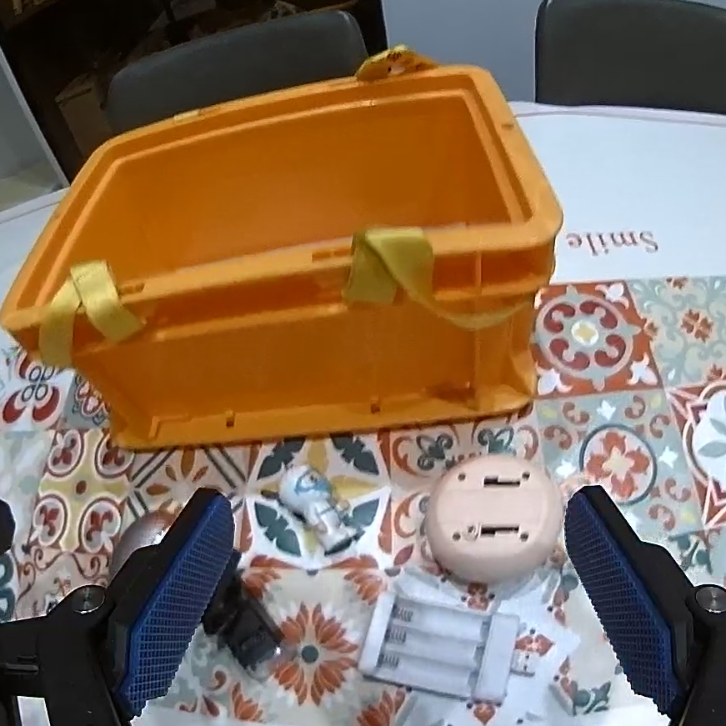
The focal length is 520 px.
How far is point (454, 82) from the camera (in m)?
0.312
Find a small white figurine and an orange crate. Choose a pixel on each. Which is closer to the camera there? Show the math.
Small white figurine: pixel (305, 491), depth: about 26.9 cm
Orange crate: pixel (226, 220), depth: about 38.4 cm
Depths: 26.9 < 38.4
Closer: small white figurine
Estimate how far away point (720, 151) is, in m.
0.474
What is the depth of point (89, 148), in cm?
107.8
